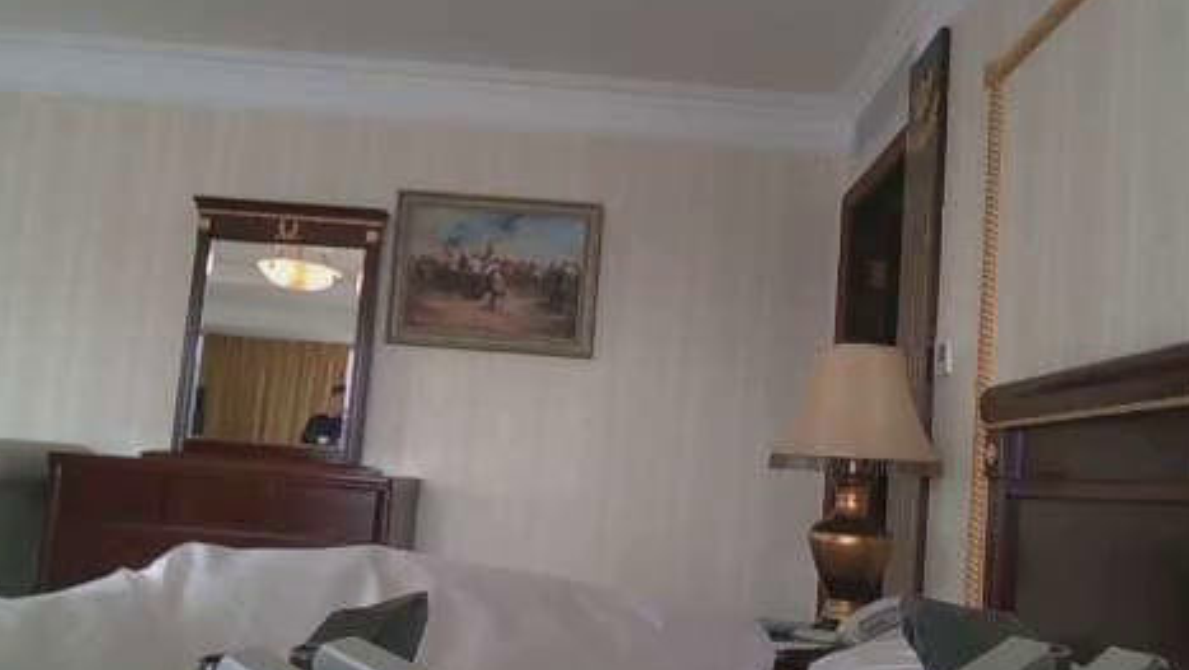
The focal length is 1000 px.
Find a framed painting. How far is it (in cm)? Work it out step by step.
Location: (492, 273)
Endpoints: (395, 266), (596, 282)
Size in pixels = sqrt((596 - 395)^2 + (282 - 266)^2) = 202 px
Actual size: about 76.1 cm
Depth = focal length * actual size / size in pixels = 1000 * 76.1 / 202 = 376.7 cm
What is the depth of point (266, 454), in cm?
368.7
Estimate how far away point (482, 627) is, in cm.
84.6
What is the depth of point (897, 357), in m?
2.480
